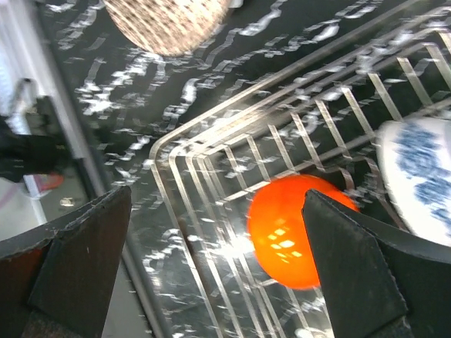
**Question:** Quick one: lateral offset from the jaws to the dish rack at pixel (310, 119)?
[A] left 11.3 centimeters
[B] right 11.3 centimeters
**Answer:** B

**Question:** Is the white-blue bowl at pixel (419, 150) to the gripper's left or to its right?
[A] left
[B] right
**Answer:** B

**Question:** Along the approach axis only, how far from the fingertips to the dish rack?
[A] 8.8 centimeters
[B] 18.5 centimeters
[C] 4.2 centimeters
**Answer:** B

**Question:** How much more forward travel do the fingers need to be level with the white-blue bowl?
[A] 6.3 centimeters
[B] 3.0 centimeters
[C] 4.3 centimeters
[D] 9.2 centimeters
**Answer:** A

